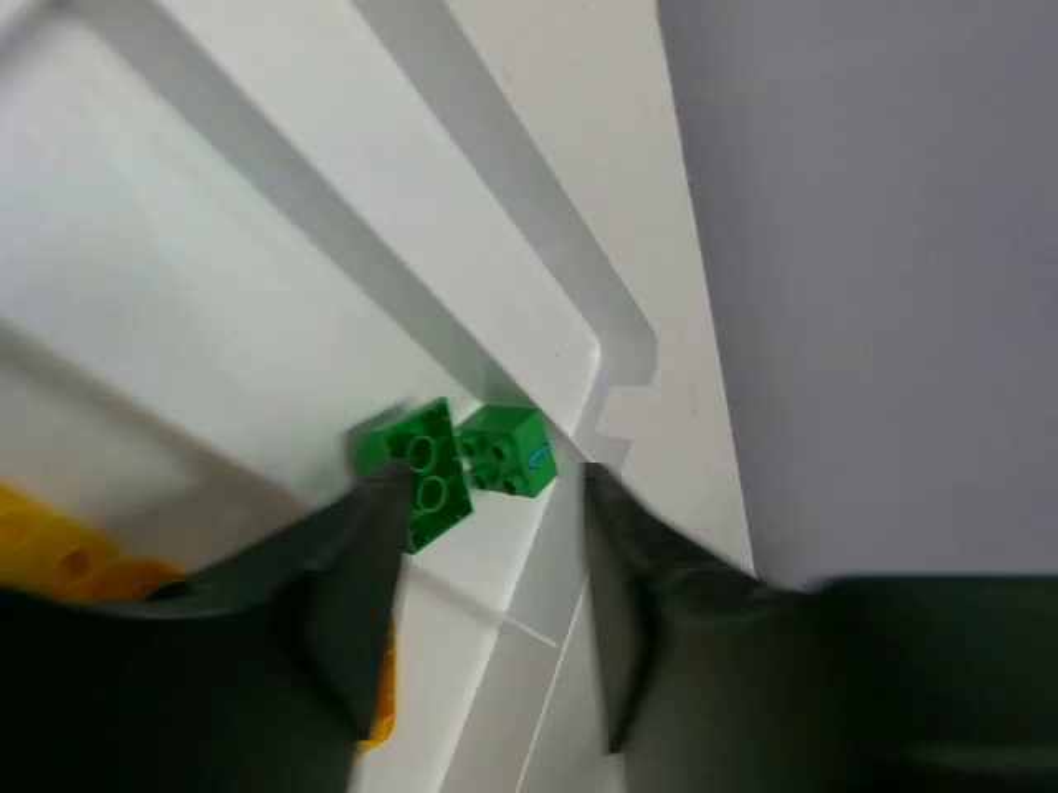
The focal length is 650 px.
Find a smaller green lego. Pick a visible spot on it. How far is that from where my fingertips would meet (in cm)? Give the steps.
Where the fingertips would meet: pixel (493, 476), depth ≈ 14.9 cm
Smaller green lego: pixel (505, 445), depth ≈ 25.2 cm
Forward = object depth − fingertip depth = 25.2 − 14.9 = 10.3 cm
Right of the fingertips ≈ 0.1 cm
Down from the fingertips ≈ 0.0 cm
Straight-line distance = √(forward² + right² + down²) = √(10.3² + 0.1² + 0.0²) = 10.3 cm
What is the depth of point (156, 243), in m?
0.174
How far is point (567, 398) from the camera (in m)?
0.331
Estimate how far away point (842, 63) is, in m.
0.408
